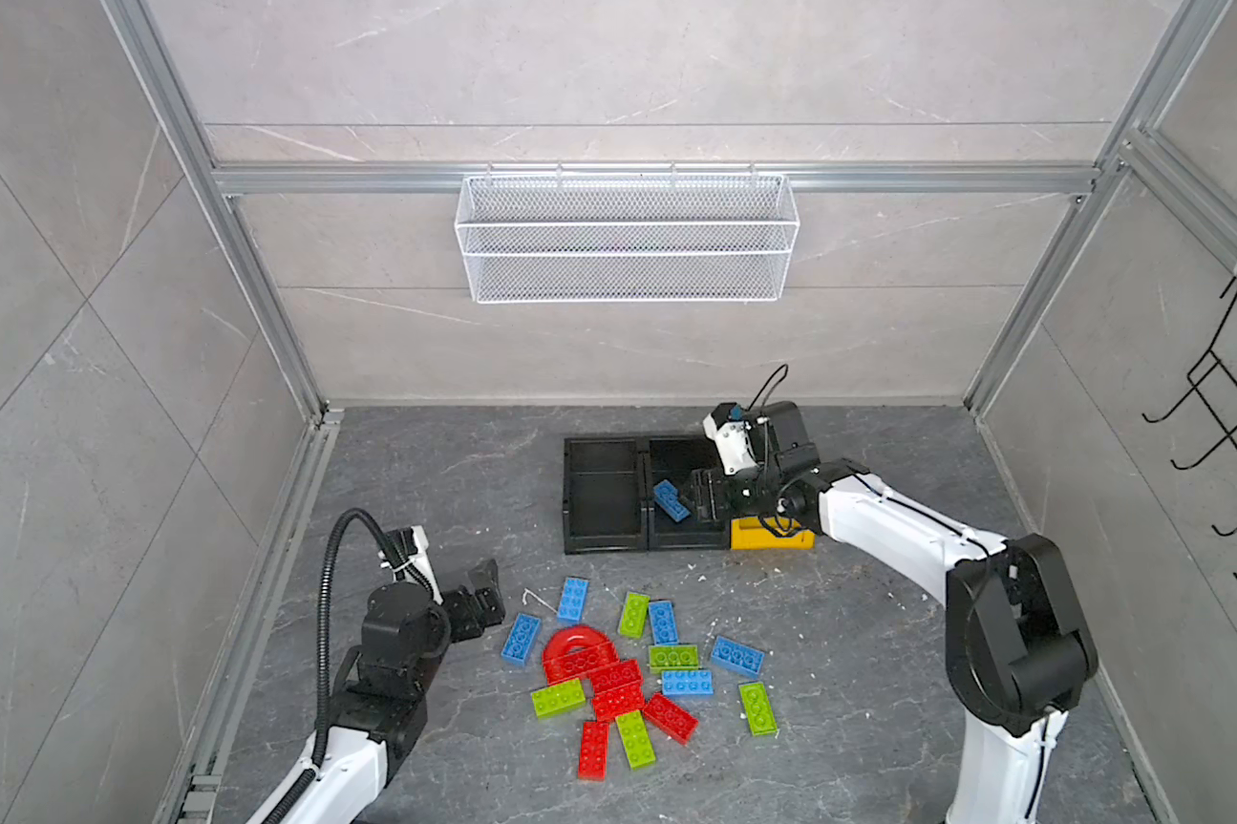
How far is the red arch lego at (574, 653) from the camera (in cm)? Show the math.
Endpoints: (541, 669), (606, 637)
True span ≈ 9.5 cm
Span in the image = √((606 − 541)² + (669 − 637)²) = 72 px
Focal length ≈ 700 px
Distance from the camera = focal length × true span ÷ span in the image = 700 × 9.5 ÷ 72 = 92.4 cm
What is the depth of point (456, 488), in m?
1.116
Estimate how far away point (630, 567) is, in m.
1.025
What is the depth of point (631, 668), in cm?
90.4
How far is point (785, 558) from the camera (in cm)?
103.3
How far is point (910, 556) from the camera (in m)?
0.597
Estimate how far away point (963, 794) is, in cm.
64.1
